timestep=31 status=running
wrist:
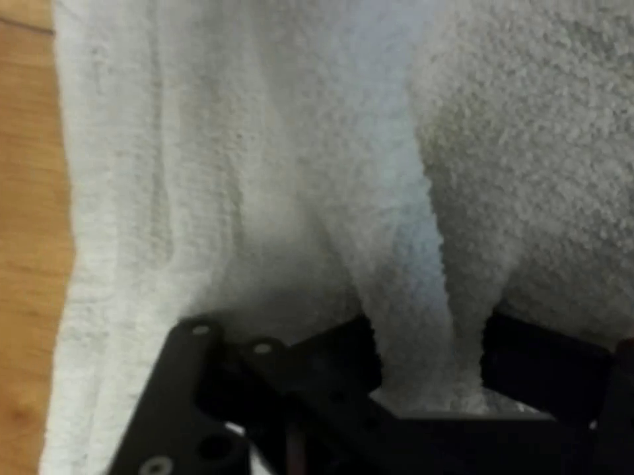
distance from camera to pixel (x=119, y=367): 14 centimeters.
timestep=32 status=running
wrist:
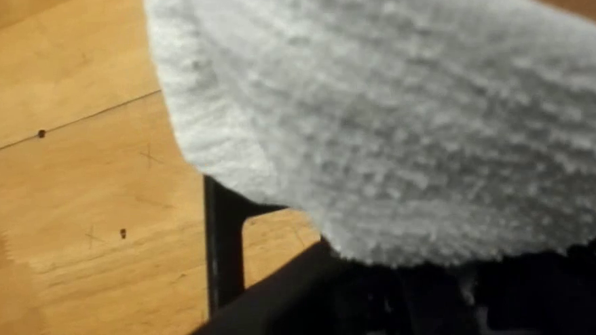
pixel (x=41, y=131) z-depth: 34 centimeters.
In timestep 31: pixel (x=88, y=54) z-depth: 12 centimeters.
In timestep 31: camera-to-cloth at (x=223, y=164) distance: 12 centimeters.
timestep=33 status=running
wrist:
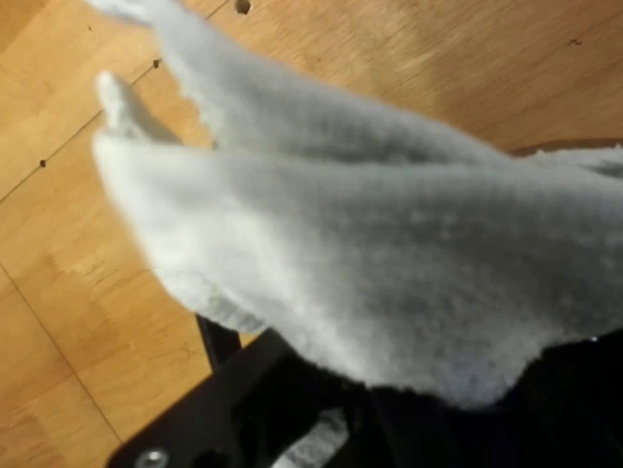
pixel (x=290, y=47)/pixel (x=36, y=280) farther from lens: Pixel (x=36, y=280).
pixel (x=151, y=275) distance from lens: 35 centimeters.
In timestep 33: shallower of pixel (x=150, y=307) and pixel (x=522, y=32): Pixel (x=522, y=32).
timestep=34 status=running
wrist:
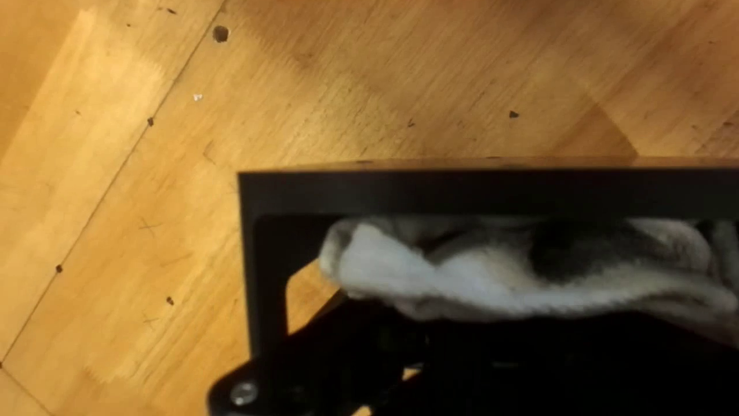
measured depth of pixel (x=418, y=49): 22 centimeters.
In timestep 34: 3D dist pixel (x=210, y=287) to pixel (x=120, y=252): 7 centimeters.
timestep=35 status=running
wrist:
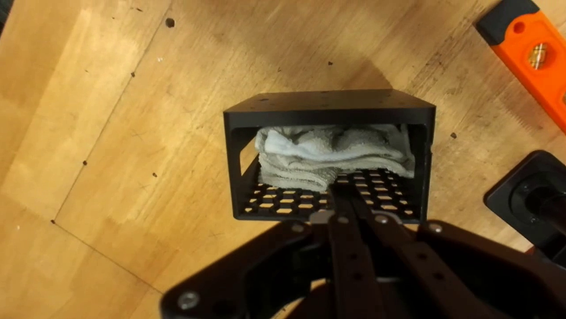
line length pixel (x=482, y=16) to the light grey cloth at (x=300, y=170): 22 centimeters.
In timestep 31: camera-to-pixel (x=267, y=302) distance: 13 centimeters.
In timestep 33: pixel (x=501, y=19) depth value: 23 centimeters.
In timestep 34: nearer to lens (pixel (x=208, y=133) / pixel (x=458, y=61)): Pixel (x=458, y=61).
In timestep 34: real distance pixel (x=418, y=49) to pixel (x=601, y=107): 9 centimeters.
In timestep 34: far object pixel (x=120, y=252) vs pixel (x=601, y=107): Pixel (x=120, y=252).
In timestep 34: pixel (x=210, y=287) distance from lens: 26 centimeters.
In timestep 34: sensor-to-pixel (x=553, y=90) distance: 20 centimeters.
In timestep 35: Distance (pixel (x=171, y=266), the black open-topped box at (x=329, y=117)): 32 centimeters.
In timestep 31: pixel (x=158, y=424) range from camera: 9 centimeters.
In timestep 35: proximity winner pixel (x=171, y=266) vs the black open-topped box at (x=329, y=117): The black open-topped box at (x=329, y=117).
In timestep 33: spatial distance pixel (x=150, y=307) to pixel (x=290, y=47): 21 centimeters.
